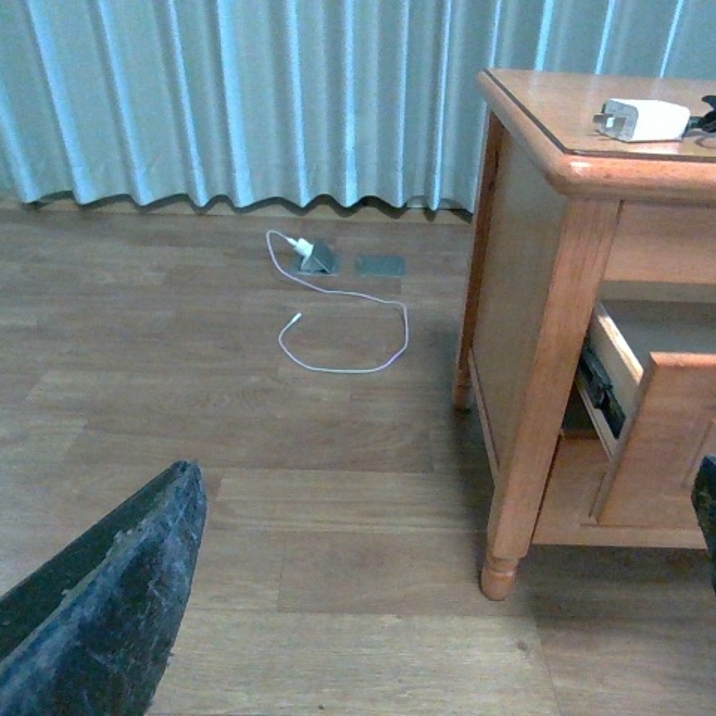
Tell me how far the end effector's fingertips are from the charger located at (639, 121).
Around 38.9 centimetres, I'd say.
